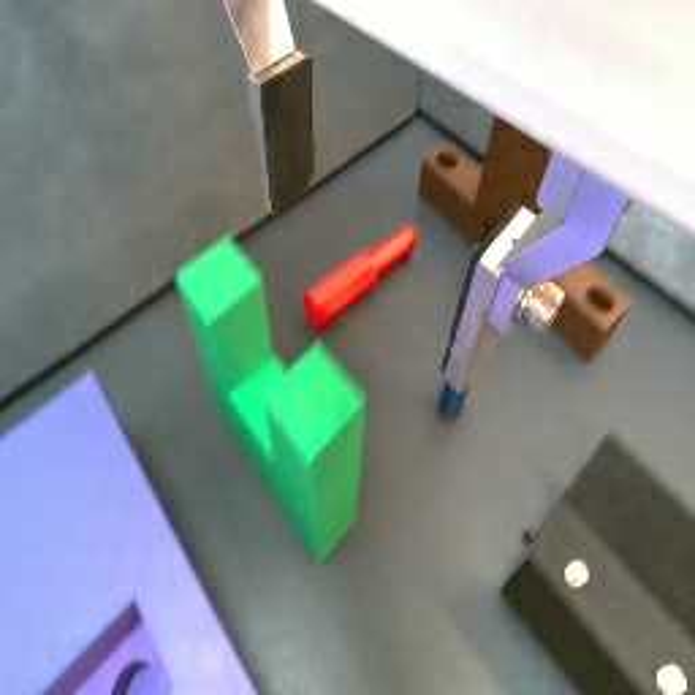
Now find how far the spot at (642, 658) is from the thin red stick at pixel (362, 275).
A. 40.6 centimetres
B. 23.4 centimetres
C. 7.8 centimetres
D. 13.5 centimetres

B

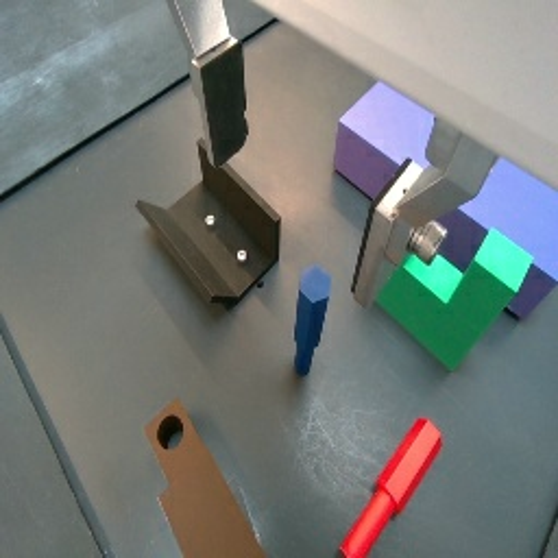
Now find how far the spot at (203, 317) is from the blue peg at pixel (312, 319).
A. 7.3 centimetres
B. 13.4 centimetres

B

